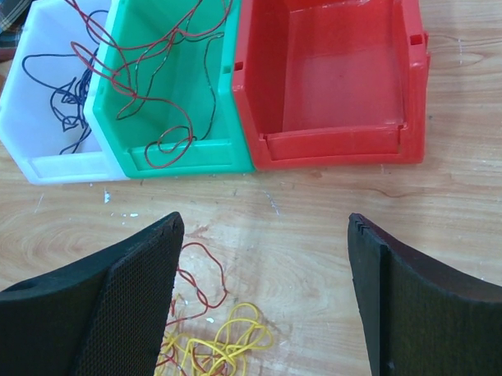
my fingertips and the red bin seen at (x=330, y=76), less than 30 cm apart? yes
my fingertips and the white bin seen at (x=25, y=126): how far apart? Answer in centimetres. Answer in a sentence. Distance from the claw tips to the white bin seen at (x=25, y=126) is estimated at 30.8 cm.
